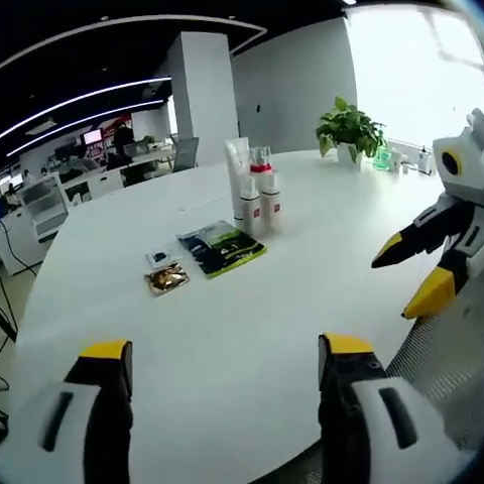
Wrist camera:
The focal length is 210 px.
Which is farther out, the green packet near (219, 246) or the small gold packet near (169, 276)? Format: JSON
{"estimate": "green packet"}

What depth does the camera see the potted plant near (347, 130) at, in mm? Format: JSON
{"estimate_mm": 813}

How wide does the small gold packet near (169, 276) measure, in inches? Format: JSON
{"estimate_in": 2.4}

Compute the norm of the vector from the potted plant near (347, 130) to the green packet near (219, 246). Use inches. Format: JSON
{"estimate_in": 36.4}

